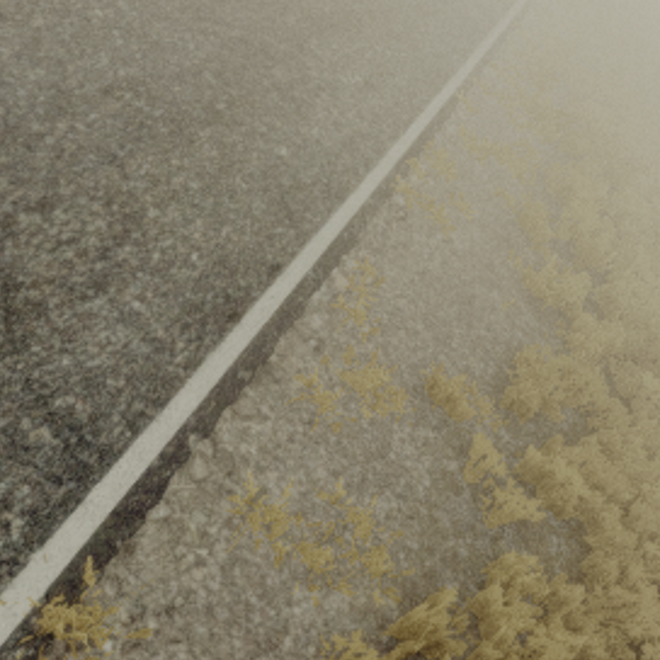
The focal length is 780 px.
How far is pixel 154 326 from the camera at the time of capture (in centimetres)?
612

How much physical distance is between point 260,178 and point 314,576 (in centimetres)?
410

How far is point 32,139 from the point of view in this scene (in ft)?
21.7

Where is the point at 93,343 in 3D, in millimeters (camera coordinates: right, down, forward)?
(-1565, 85, 5727)

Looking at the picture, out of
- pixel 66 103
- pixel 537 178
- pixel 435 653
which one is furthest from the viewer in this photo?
pixel 537 178

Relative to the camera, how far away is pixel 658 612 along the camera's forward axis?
655 cm

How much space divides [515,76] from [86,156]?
36.5 ft

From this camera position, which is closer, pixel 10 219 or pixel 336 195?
pixel 10 219

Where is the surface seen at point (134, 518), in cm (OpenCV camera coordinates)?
(-117, 118, 520)

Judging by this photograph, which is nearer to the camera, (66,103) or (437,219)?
(66,103)

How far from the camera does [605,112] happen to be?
16.7m

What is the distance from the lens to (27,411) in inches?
203

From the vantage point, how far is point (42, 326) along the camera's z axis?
5594 millimetres

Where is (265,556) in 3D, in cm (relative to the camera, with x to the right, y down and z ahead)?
(-40, 156, 555)

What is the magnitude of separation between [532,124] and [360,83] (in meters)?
5.00

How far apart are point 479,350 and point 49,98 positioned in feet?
15.7

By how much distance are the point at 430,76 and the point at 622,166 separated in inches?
183

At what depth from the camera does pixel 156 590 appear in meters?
5.03

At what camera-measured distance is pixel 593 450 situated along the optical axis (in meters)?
7.74

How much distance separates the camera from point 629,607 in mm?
7183

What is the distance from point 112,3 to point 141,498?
5598 millimetres

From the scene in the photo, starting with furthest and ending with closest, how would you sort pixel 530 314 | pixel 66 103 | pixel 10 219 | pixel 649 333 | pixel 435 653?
pixel 649 333
pixel 530 314
pixel 66 103
pixel 10 219
pixel 435 653
